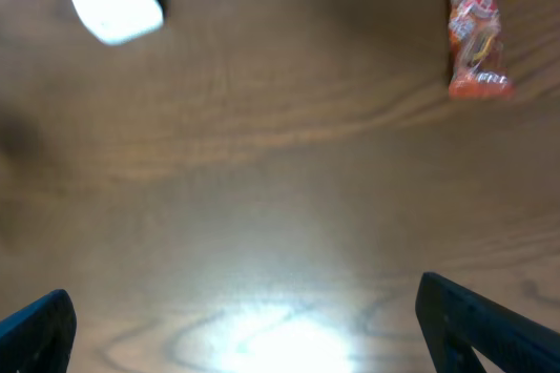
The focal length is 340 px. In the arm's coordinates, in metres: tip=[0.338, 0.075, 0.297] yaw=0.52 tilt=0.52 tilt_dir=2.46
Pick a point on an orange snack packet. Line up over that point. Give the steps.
Orange snack packet: pixel (480, 82)
Spot straight below the gripper: (291, 231)
Offset right in the picture ≈ 0.190 m
Offset up in the picture ≈ 0.153 m
Picture right, in the arm's axes = (cos(yaw), sin(yaw)) = (cos(0.52), sin(0.52)) = (0.868, 0.497)
Picture up, in the arm's axes = (-sin(yaw), cos(yaw)) = (-0.497, 0.868)
Move = offset right · picture right + offset up · picture up = 0.190 · (0.868, 0.497) + 0.153 · (-0.497, 0.868) = (0.089, 0.227) m
Goal = tip + move = (0.338, 0.075) + (0.089, 0.227) = (0.427, 0.302) m
Length of the move = √(0.089² + 0.227²) = 0.244 m
Lined up already (within 0.02 m)? 0.244 ≥ 0.02, so no
